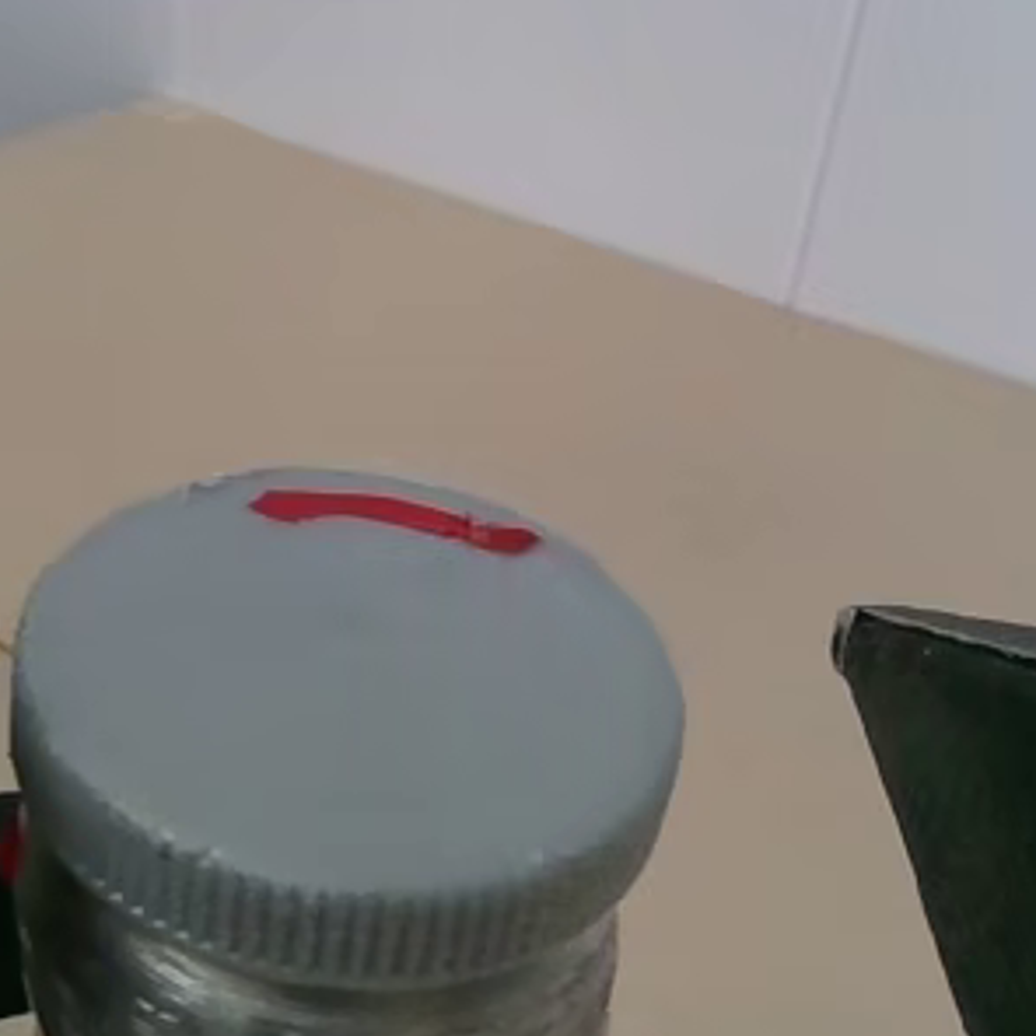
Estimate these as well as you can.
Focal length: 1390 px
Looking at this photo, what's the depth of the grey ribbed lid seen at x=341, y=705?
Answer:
8.3 centimetres
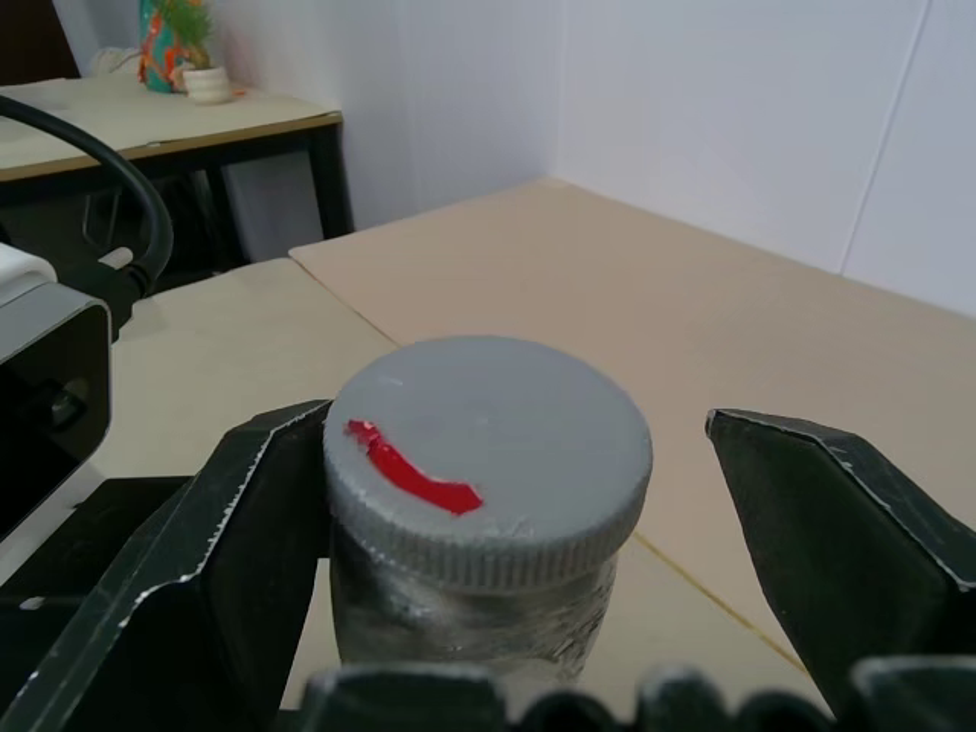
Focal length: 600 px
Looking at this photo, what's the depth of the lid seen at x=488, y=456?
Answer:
7.7 centimetres
